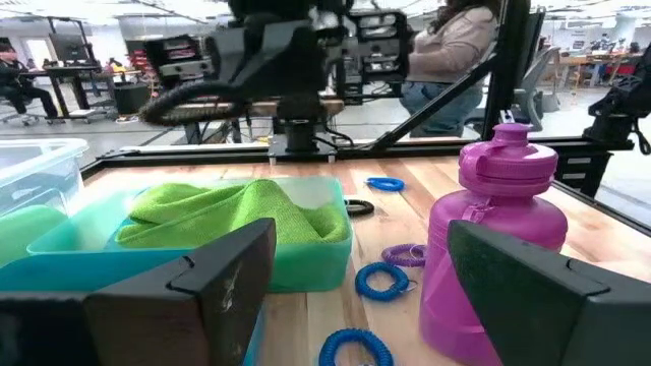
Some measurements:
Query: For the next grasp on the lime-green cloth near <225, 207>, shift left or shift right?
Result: left
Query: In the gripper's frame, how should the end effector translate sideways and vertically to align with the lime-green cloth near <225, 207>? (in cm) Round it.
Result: 13 centimeters to the left / 10 centimeters down
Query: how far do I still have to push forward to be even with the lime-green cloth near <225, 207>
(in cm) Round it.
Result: around 25 centimeters
